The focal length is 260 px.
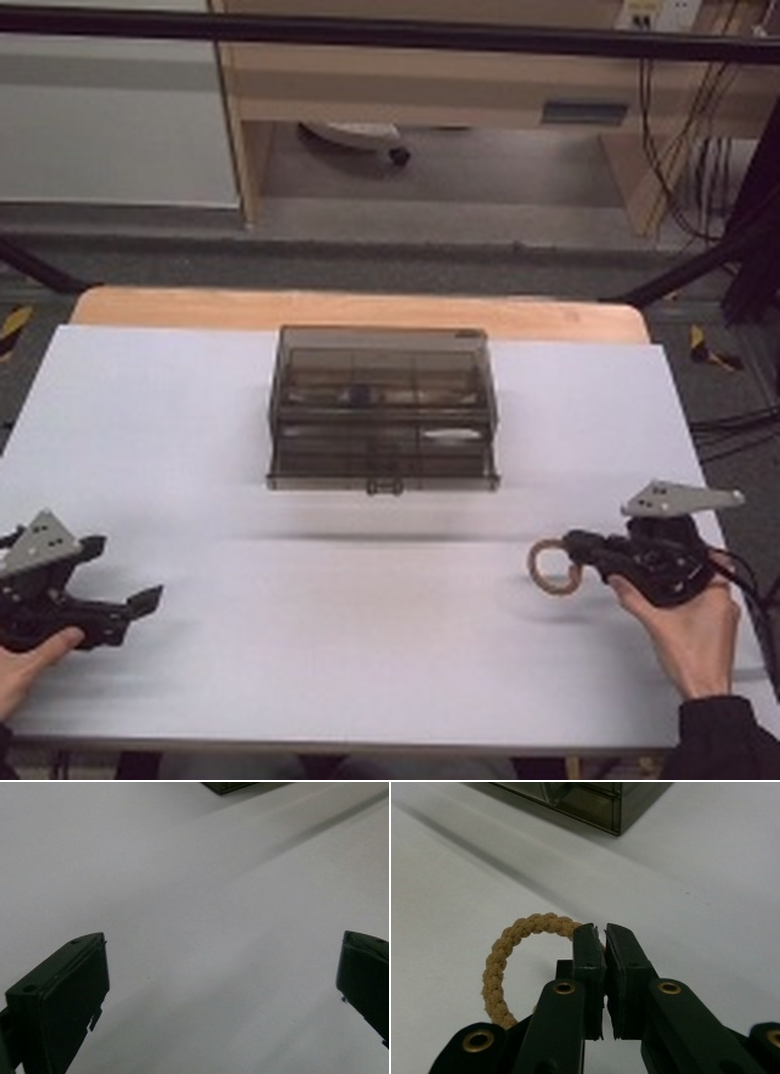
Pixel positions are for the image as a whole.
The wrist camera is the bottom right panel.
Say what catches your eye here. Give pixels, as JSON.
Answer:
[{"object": "tan rope ring", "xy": [502, 959]}]

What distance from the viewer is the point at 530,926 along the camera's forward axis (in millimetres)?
122

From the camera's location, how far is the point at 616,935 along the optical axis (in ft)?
0.319

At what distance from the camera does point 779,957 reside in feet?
0.521

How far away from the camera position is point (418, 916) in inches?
7.83

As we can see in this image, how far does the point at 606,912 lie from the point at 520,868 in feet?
0.275

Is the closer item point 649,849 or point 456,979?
point 456,979

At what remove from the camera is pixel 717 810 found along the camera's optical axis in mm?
232

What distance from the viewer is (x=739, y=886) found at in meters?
0.188

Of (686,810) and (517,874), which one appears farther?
(686,810)

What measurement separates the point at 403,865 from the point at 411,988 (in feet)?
0.412

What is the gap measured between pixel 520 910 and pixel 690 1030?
0.518ft

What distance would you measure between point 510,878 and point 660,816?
0.461ft

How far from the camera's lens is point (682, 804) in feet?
0.786

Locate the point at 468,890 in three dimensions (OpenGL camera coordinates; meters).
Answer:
(-0.094, 0.030, -0.208)

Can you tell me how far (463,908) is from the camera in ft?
0.653

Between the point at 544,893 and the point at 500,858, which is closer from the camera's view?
the point at 544,893

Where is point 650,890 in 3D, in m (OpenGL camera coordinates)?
(0.047, 0.027, -0.192)
